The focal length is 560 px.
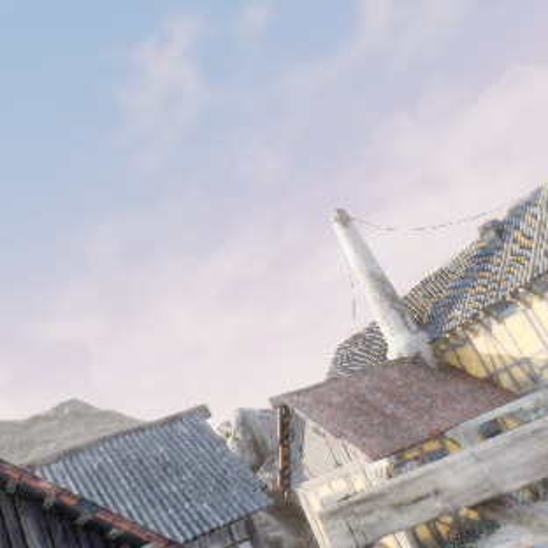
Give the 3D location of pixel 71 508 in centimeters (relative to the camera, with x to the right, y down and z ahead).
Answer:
(-227, 264, 574)

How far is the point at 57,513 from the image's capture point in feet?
19.7

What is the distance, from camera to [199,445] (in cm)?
1387

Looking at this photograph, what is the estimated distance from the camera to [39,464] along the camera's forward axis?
12524 millimetres

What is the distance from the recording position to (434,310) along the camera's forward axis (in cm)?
2214

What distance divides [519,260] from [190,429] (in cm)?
1151

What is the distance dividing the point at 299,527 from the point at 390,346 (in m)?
8.10

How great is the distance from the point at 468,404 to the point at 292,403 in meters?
5.52

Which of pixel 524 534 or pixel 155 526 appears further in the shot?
pixel 524 534

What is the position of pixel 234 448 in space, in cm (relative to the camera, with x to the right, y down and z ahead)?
(-182, 792, 2418)

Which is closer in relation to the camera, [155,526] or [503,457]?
[503,457]

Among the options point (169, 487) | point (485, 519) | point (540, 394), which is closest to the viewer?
point (169, 487)

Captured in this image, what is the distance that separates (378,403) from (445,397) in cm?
244

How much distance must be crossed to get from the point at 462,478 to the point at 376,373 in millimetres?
17998

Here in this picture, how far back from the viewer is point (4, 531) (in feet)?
18.6

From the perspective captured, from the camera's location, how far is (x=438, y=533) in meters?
15.2

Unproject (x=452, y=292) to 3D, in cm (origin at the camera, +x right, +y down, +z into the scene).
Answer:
(630, 91, 2164)

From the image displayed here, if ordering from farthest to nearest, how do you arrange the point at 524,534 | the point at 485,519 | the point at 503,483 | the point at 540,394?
the point at 485,519 → the point at 540,394 → the point at 524,534 → the point at 503,483

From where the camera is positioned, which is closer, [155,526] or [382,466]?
[155,526]

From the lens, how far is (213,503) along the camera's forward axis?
12.0 meters

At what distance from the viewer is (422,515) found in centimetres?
229

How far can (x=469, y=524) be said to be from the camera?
15.9 meters

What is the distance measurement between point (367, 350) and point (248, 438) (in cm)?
660
